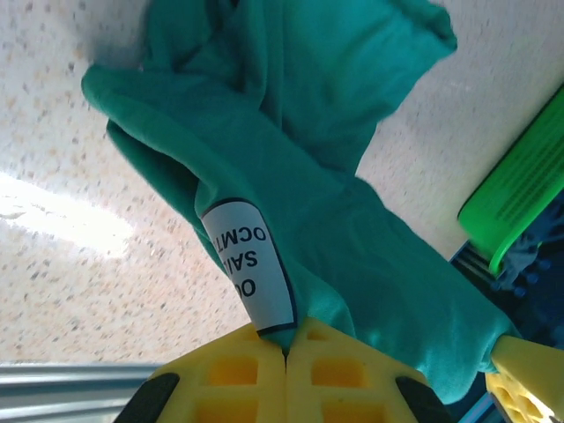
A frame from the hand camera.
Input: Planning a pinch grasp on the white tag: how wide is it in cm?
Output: Approx. 1.2 cm.
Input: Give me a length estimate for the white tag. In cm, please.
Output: Approx. 3.3 cm.
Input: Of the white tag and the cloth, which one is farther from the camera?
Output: The cloth.
